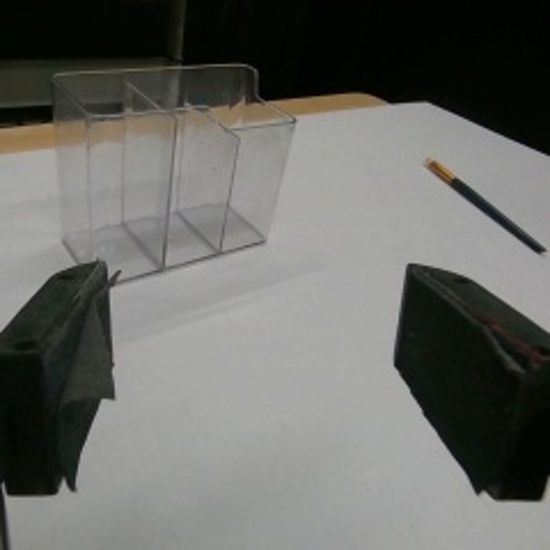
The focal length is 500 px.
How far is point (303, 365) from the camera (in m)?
0.255
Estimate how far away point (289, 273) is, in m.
0.319
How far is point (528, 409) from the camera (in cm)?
6.7
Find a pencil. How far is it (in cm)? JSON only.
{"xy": [436, 168], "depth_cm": 47.5}
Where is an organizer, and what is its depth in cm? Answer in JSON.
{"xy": [175, 143], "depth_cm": 24.2}
